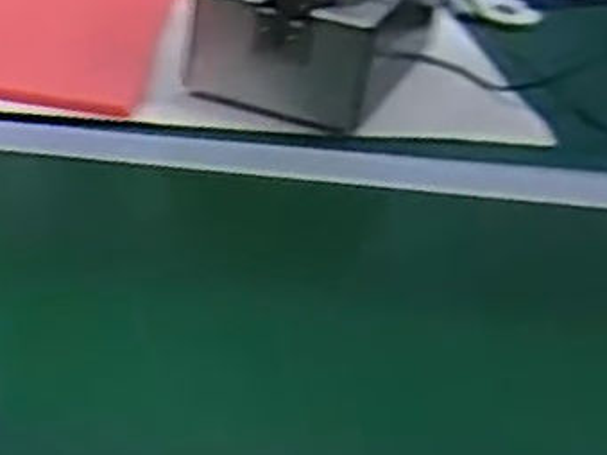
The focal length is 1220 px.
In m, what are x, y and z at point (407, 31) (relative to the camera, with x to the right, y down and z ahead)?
(0.076, -0.150, 0.974)

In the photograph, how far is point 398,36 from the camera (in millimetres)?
973

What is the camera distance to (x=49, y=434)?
1.19 metres

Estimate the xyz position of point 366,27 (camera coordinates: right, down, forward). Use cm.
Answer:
(3.7, -12.6, 79.4)

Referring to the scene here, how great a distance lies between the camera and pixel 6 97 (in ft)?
2.66

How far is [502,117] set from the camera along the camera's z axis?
0.92m

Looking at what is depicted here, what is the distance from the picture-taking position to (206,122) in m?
0.84

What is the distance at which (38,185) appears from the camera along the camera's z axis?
117.5cm

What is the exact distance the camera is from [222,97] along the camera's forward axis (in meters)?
0.84

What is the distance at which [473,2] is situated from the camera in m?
1.07

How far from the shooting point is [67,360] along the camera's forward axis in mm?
1186

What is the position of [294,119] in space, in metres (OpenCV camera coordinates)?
(-0.008, -0.072, 0.832)
